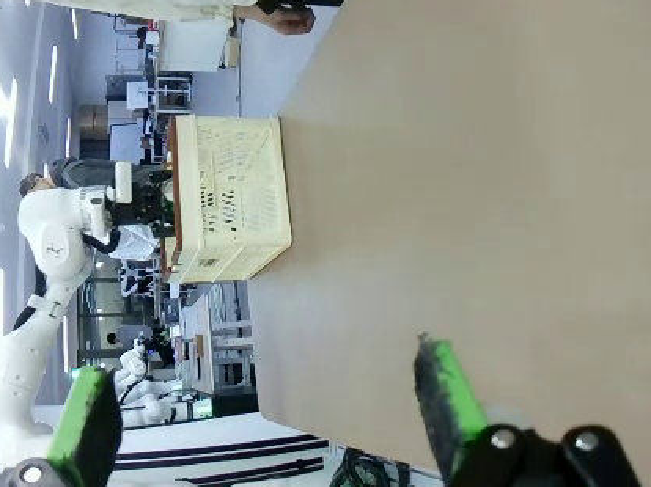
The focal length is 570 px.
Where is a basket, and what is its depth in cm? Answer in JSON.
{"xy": [230, 159], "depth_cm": 102.8}
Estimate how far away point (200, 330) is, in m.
3.507
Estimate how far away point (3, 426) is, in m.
1.034
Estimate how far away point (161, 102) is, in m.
5.209
